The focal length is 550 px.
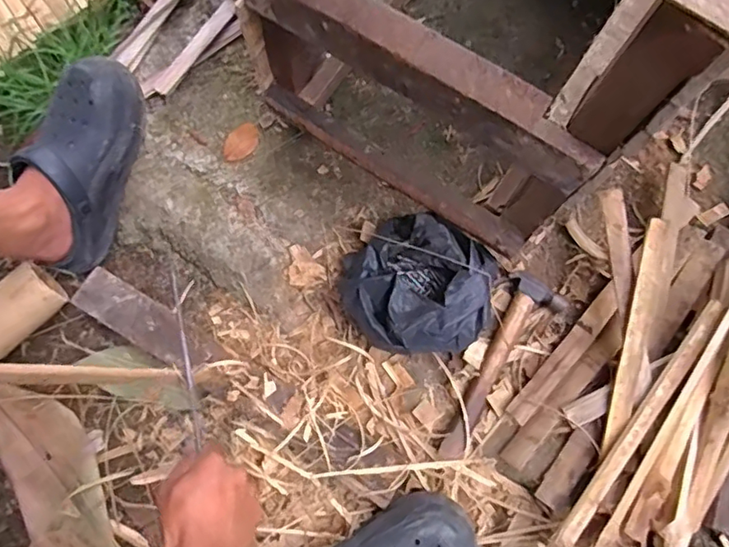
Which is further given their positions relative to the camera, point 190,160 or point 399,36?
point 190,160

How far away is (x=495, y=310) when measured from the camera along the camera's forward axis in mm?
698

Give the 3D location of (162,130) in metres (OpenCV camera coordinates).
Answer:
(-0.273, -0.194, 0.747)

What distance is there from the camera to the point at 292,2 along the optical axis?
19.35 inches

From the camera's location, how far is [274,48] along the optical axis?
0.629 meters

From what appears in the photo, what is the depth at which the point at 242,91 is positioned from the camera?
0.764m

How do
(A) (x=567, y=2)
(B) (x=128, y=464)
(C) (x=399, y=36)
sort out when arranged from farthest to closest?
1. (A) (x=567, y=2)
2. (B) (x=128, y=464)
3. (C) (x=399, y=36)

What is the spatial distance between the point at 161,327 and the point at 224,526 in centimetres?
30.6

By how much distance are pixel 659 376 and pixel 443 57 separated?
42.7 cm

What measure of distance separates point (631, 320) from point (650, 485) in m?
0.179

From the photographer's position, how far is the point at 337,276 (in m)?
0.698

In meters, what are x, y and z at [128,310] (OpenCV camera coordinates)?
(-0.298, 0.047, 0.696)

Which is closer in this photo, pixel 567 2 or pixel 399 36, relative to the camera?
pixel 399 36

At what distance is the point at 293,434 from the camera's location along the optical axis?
64.8 centimetres

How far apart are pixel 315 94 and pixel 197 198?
0.684 feet

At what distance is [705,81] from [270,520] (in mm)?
615

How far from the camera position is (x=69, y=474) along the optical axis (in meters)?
0.684

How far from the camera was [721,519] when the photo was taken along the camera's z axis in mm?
620

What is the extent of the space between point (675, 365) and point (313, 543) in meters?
0.464

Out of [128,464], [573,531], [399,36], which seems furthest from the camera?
[128,464]

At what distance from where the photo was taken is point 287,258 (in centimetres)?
71.0

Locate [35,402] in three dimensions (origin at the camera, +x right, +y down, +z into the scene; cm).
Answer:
(-41.5, 16.2, 69.5)

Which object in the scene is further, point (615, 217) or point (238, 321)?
point (238, 321)
